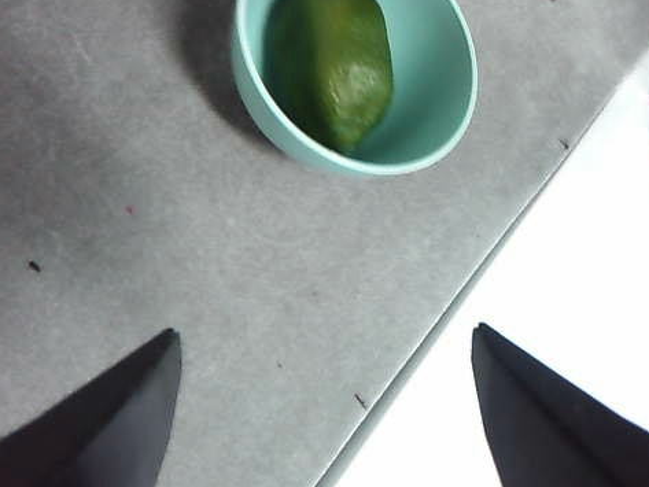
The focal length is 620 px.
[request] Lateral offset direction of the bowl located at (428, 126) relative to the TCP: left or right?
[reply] Right.
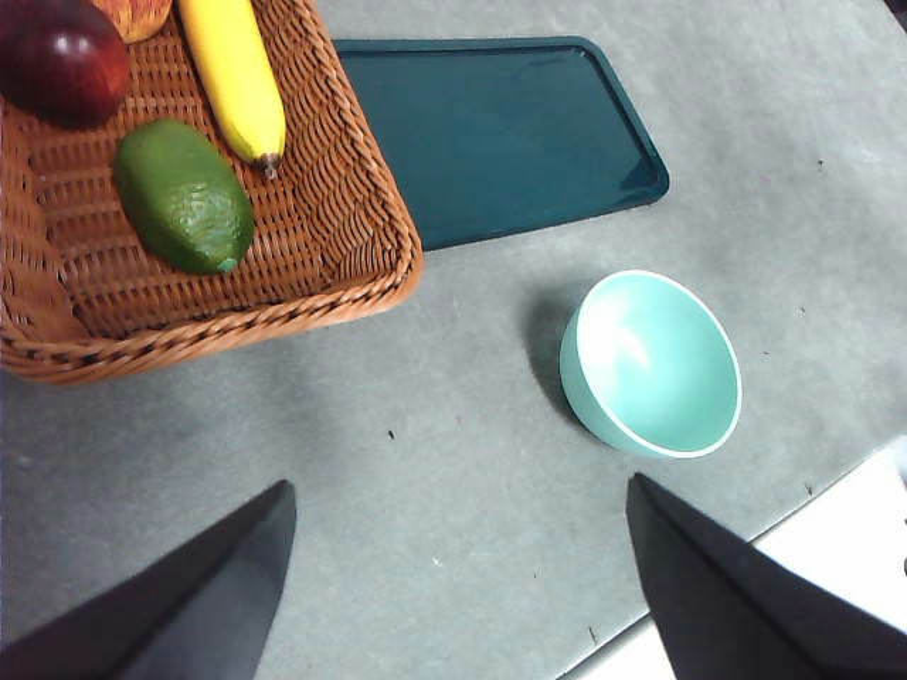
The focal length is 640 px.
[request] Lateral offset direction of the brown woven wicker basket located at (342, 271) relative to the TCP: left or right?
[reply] Left.
